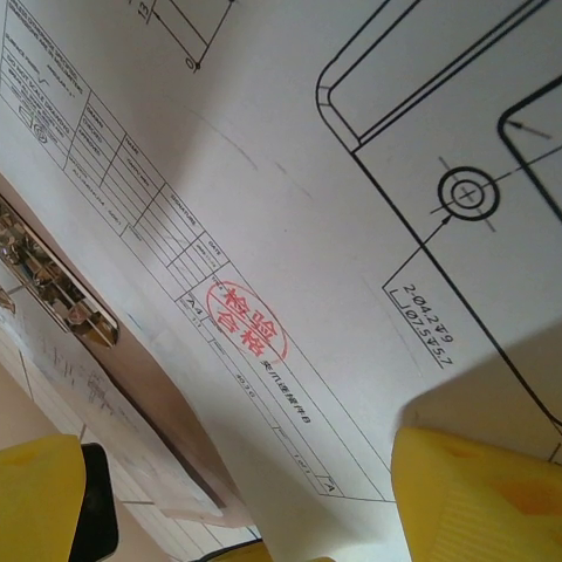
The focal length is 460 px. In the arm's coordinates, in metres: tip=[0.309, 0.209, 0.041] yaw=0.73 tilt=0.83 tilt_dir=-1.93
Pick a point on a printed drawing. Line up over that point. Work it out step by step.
Printed drawing: at (485, 117)
Where the gripper would land: (309, 379)
Offset right in the image ≈ 0.014 m
Offset up in the image ≈ 0.067 m
Image right, in the arm's axes = (cos(yaw), sin(yaw)) = (cos(0.73), sin(0.73)) = (0.745, 0.667)
Image up, in the arm's axes = (-sin(yaw), cos(yaw)) = (-0.667, 0.745)
Move = offset right × image right + offset up × image up = 0.014 × (0.745, 0.667) + 0.067 × (-0.667, 0.745) = (-0.034, 0.059) m
Goal = tip + move = (0.309, 0.209) + (-0.034, 0.059) = (0.275, 0.268) m
Length of the move = √((-0.034)² + 0.059²) = 0.068 m
Lined up before moving (within 0.02 m)? 0.068 ≥ 0.02, so no
